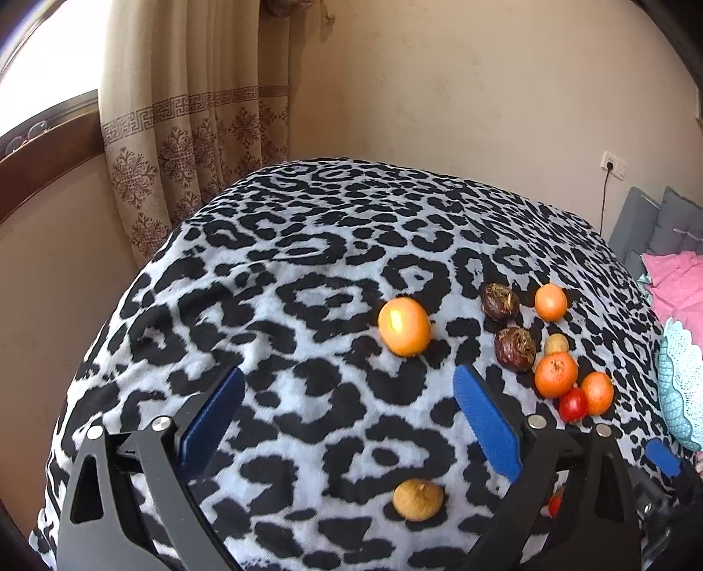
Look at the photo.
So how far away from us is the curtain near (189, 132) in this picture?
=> 0.442 m
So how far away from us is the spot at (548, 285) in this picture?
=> 0.226 m
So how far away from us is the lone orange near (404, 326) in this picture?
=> 0.182 m
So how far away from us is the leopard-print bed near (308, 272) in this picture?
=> 0.239 m
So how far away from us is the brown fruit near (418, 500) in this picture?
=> 0.106 m
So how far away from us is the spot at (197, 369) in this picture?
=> 0.168 m
